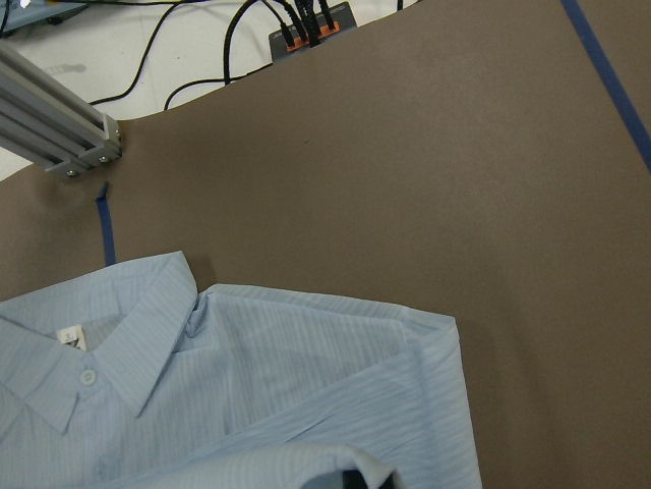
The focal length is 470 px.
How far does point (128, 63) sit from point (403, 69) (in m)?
0.384

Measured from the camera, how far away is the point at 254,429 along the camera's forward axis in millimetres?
322

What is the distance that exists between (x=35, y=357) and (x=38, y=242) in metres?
0.099

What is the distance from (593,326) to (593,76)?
0.563 feet

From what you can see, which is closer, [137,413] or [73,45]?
[137,413]

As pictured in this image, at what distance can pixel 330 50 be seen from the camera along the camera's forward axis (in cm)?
38.5

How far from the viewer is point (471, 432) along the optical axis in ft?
0.912

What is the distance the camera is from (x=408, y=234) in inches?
13.00

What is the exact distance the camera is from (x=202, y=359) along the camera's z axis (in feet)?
1.121

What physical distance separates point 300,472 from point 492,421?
0.157 m

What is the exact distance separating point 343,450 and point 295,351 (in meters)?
0.155

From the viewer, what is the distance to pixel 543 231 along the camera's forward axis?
1.010 ft

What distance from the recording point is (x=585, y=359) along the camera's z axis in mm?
283

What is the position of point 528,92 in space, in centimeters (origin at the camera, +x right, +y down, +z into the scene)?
(14.3, -10.7, 33.4)

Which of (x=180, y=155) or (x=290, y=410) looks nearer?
(x=290, y=410)

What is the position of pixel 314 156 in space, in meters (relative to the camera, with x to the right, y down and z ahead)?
(-0.009, -0.067, 0.365)

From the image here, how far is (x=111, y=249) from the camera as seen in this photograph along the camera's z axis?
39.0cm

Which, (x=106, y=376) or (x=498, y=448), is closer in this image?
(x=498, y=448)

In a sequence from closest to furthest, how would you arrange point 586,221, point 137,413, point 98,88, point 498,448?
point 498,448 < point 586,221 < point 137,413 < point 98,88

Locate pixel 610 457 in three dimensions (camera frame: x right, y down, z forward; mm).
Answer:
(162, 123, 268)

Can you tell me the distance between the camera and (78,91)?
1.939ft

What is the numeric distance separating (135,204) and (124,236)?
0.029 meters

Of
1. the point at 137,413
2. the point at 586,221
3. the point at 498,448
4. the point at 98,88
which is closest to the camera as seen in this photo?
the point at 498,448
